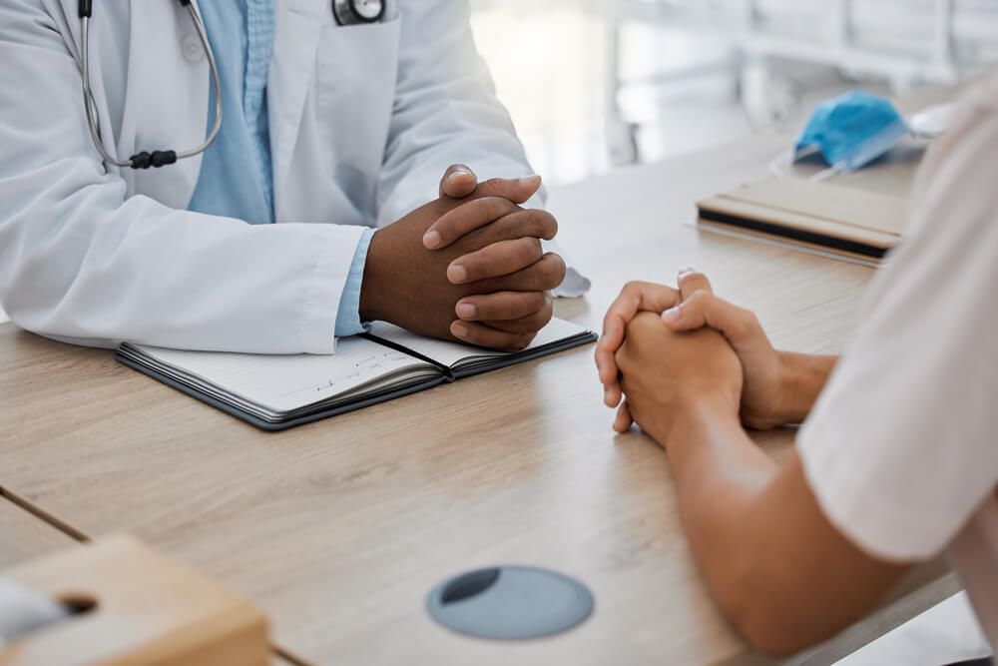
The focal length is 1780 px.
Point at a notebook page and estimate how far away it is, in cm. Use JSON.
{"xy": [290, 371], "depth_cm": 117.7}
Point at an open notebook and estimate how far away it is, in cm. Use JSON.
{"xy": [331, 374], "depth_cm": 116.4}
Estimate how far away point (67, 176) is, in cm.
123.7
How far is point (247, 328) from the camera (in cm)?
120.1
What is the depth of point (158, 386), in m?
1.18
